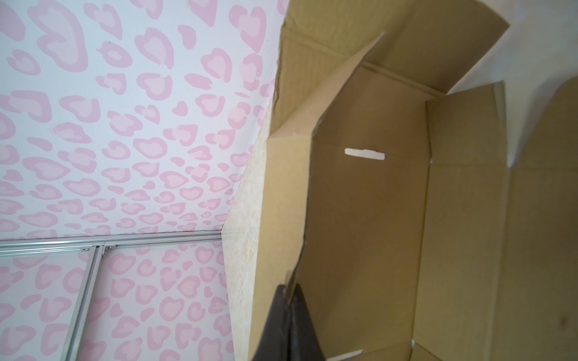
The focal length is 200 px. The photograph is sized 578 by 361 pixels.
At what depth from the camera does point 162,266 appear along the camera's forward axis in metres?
0.73

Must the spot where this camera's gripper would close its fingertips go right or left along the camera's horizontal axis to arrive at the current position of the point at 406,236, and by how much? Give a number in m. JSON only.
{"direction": "right", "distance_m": 0.101}

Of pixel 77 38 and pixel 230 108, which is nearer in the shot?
pixel 77 38

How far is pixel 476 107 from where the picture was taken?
14.9 cm

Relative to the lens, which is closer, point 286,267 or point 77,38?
point 286,267

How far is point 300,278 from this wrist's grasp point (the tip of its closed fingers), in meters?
0.04

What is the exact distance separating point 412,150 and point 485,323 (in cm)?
12.6

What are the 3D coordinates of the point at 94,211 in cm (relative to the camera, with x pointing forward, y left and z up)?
(60.7, 57.9, -8.3)

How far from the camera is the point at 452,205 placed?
16.3 centimetres

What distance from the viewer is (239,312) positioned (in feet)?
1.89

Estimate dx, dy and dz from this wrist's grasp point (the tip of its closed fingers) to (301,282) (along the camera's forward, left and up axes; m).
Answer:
(0.037, -0.010, -0.011)

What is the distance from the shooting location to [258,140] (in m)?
0.53

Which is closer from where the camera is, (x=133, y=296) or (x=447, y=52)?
(x=447, y=52)

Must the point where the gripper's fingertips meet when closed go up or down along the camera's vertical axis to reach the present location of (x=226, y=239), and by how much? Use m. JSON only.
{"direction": "down", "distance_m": 0.152}

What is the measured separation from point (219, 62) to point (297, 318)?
47.1 cm

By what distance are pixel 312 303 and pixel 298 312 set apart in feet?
0.24

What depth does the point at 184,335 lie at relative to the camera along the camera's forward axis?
25.30 inches

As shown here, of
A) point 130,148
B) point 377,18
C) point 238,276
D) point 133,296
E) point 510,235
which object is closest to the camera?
point 377,18

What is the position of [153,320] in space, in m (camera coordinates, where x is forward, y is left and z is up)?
(0.634, 0.419, -0.409)

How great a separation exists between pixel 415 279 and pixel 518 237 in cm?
7.7

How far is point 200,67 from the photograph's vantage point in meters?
0.42

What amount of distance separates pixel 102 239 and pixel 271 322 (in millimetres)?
872

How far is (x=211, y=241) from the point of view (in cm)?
86.0

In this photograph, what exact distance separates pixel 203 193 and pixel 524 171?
0.71m

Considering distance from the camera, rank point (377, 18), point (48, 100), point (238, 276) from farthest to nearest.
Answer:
point (238, 276) > point (48, 100) > point (377, 18)

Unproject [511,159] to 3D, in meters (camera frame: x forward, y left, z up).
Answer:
(0.134, -0.149, 0.014)

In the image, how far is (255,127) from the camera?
55.7cm
